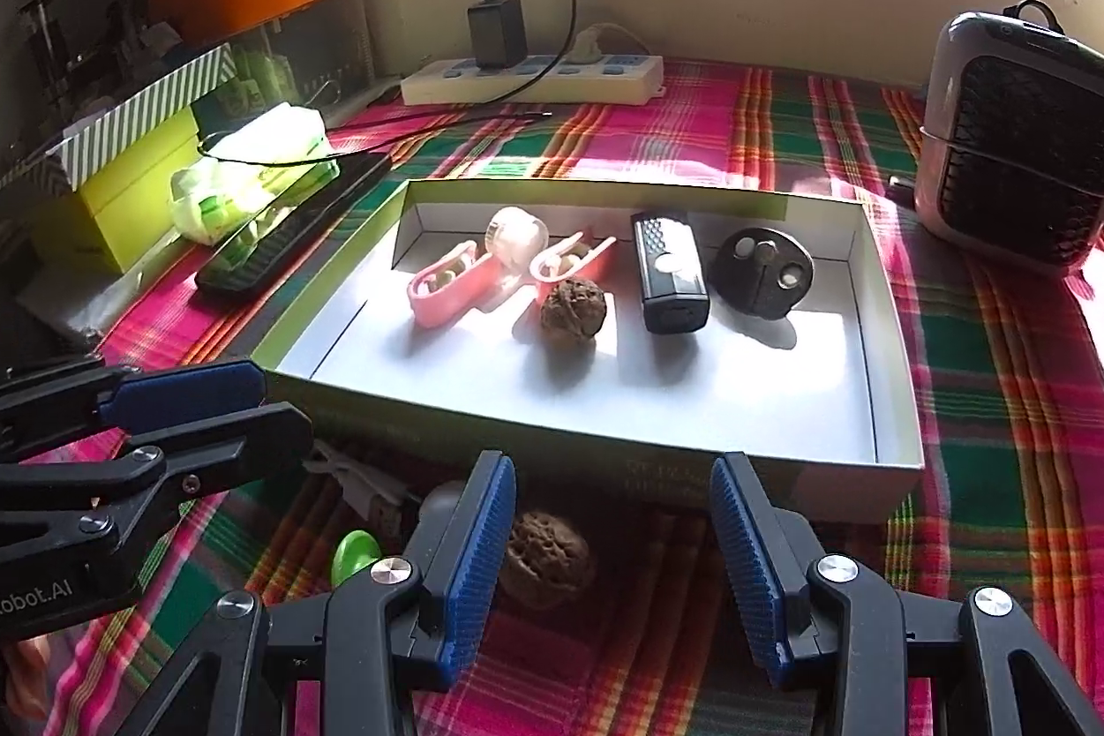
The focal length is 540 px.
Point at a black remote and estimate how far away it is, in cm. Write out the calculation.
Pixel: (667, 257)
Edges: (640, 276), (701, 268)
Size in the image = sqrt((701 - 640)**2 + (276 - 268)**2) = 62 px
Real size ~ 2.6 cm
Depth = focal length * real size / size in the image = 540 * 2.6 / 62 = 22.6 cm
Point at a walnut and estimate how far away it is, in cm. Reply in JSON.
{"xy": [550, 567], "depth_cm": 13.6}
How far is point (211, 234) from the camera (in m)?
0.32
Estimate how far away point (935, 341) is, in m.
0.21
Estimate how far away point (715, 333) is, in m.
0.23
